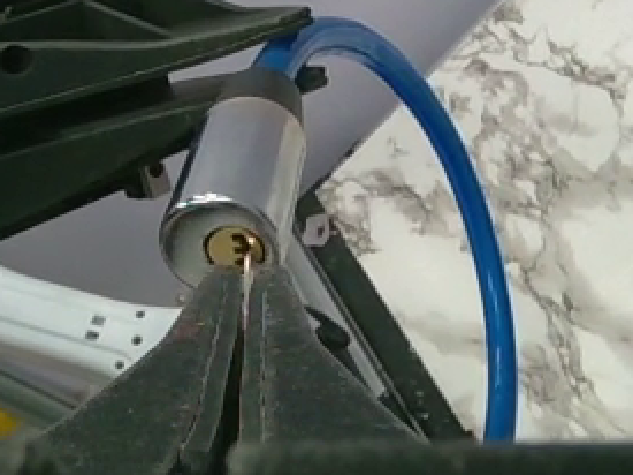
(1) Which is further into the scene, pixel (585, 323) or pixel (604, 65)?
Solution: pixel (604, 65)
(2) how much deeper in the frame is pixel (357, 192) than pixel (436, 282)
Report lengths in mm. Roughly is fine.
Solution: approximately 113 mm
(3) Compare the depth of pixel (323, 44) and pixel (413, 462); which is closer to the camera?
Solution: pixel (413, 462)
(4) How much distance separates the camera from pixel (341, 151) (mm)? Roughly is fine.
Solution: approximately 847 mm
